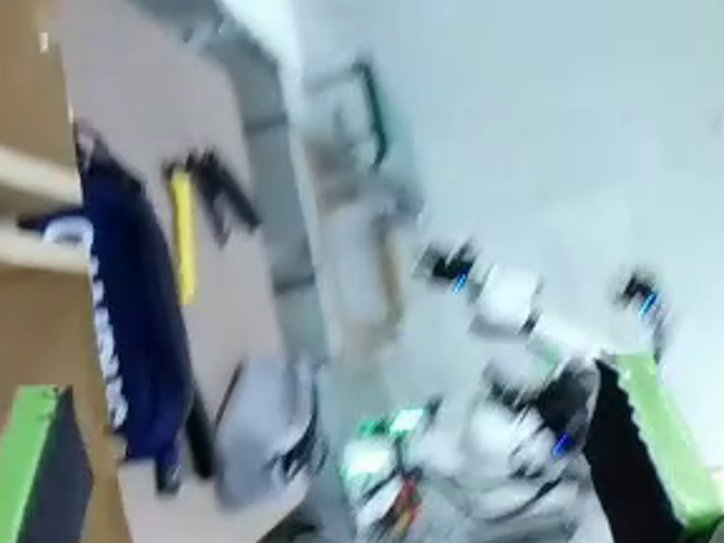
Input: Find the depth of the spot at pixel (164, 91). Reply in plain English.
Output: From where the picture was taken, the spot at pixel (164, 91) is about 3.2 feet away.
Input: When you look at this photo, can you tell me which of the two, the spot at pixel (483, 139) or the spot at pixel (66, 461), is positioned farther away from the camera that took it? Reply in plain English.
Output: Of the spot at pixel (483, 139) and the spot at pixel (66, 461), the one with the larger depth is the spot at pixel (483, 139).
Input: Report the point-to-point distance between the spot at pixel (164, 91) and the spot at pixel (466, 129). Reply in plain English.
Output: The spot at pixel (466, 129) lies at a distance from the spot at pixel (164, 91) of about 8.5 feet.
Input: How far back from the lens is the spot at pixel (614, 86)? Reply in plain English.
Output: Looking through the camera, the spot at pixel (614, 86) is about 11.2 feet away.
